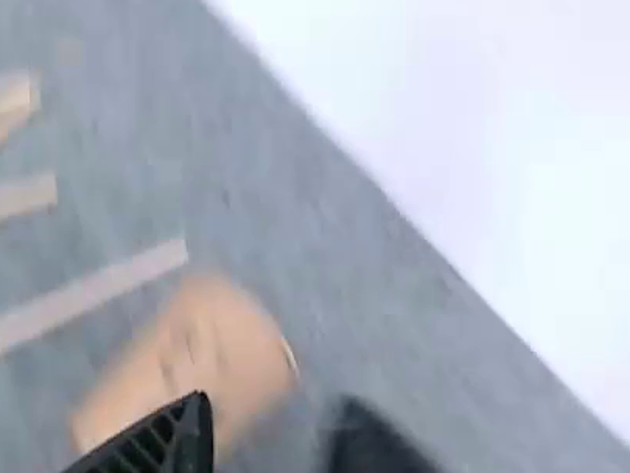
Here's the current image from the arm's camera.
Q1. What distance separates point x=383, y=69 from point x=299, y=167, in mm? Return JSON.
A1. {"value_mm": 77}

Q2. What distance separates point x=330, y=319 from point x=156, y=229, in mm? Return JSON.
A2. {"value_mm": 120}

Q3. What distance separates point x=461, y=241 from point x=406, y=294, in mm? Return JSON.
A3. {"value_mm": 58}

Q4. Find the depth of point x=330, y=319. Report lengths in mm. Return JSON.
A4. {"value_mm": 422}

